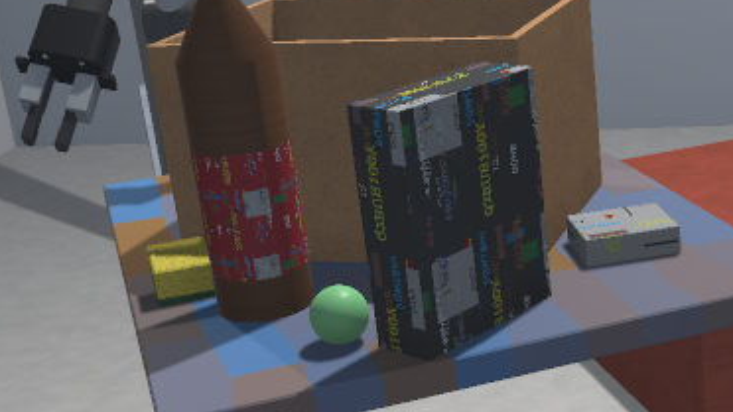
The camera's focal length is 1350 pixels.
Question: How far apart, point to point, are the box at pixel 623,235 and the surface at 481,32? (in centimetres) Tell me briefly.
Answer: Close to 34 centimetres.

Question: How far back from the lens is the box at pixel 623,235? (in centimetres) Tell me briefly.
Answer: About 126 centimetres.

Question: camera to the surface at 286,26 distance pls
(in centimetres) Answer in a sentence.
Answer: I'd estimate 159 centimetres.

